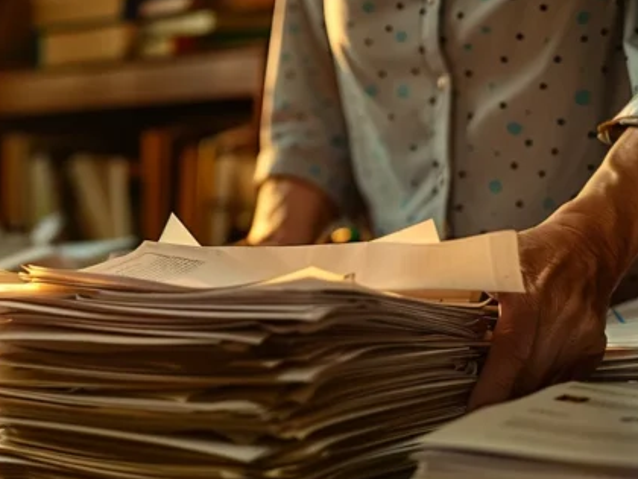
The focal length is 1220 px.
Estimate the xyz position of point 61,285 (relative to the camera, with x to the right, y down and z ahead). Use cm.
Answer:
(-13, 2, 62)

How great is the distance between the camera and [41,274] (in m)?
0.63

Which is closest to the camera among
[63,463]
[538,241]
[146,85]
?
[63,463]

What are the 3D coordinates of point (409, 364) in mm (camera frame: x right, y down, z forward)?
(48, 66, 656)

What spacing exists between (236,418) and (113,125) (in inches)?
111

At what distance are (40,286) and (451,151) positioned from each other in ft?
2.22

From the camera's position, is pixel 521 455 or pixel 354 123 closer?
pixel 521 455

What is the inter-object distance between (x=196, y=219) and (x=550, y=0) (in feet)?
5.69

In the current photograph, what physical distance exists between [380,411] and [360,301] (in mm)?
73

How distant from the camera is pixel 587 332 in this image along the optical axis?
76cm

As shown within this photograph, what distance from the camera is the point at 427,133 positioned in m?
1.27

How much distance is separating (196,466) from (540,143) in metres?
0.71

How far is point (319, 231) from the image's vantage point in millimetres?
1373

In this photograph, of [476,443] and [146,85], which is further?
[146,85]

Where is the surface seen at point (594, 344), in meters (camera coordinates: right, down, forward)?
(0.17, 0.06, 0.77)

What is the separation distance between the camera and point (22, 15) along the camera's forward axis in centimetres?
314

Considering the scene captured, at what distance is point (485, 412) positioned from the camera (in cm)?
57

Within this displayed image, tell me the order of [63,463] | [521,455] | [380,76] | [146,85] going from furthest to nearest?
[146,85] → [380,76] → [63,463] → [521,455]

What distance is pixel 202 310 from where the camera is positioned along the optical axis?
0.57 m

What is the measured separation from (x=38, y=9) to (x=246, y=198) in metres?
0.85

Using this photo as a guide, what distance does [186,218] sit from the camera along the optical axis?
2.81 m

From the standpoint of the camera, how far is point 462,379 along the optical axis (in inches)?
27.9

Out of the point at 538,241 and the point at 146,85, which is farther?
the point at 146,85
